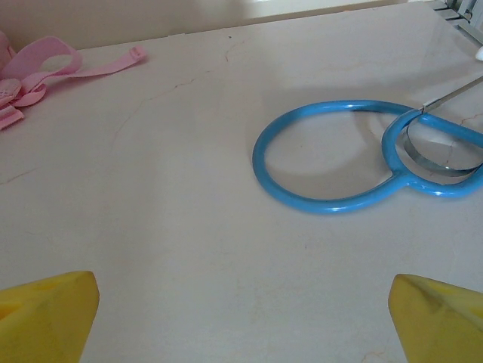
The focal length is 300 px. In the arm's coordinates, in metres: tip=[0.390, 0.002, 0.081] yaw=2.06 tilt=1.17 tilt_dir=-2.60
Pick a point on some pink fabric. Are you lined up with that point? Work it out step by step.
Pink fabric: at (23, 82)
Where the gripper would land if lowered straight down: (257, 339)
Error right in the image ≈ -0.248 m
Error up in the image ≈ 0.250 m
Image right, in the arm's axes = (cos(yaw), sin(yaw)) = (cos(2.06), sin(2.06)) = (-0.470, 0.883)
Image up, in the arm's axes = (-sin(yaw), cos(yaw)) = (-0.883, -0.470)
Move = error right × image right + error up × image up = -0.248 × (-0.470, 0.883) + 0.250 × (-0.883, -0.470) = (-0.104, -0.336) m
Goal = tip + move = (0.390, 0.002) + (-0.104, -0.336) = (0.286, -0.334) m
Length of the move = √((-0.104)² + (-0.336)²) = 0.352 m
Lined up (within 0.02 m)? 0.352 ≥ 0.02, so no
